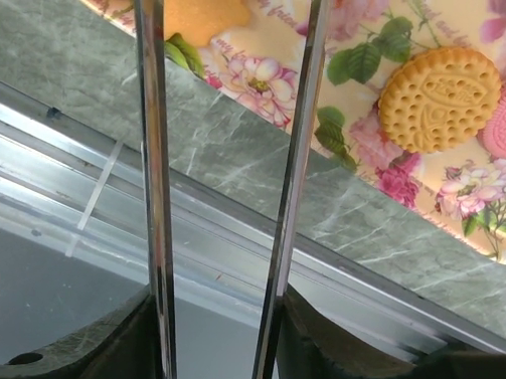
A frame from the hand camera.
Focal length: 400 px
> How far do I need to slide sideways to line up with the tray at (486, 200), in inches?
Maybe 5.8 in right.
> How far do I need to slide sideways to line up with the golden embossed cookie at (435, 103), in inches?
Maybe 3.6 in right.
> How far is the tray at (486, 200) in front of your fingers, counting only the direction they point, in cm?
About 7.8 cm along the axis.
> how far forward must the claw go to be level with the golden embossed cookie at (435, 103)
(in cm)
7.3 cm along the approach axis.
